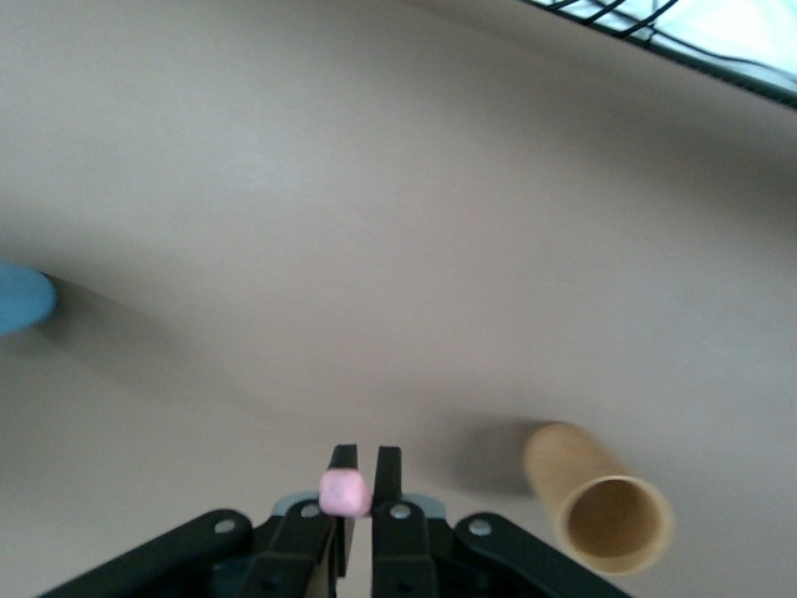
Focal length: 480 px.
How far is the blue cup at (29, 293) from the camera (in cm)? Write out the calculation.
True size ≈ 5.8 cm
Edges: (29, 267), (29, 327)
Apparent size = 327 - 267 = 60 px
Distance = focal length * true size / apparent size = 480 * 5.8 / 60 = 46.4 cm
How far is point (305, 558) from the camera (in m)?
0.096
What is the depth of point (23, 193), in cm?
47.6
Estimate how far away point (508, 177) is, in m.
0.463
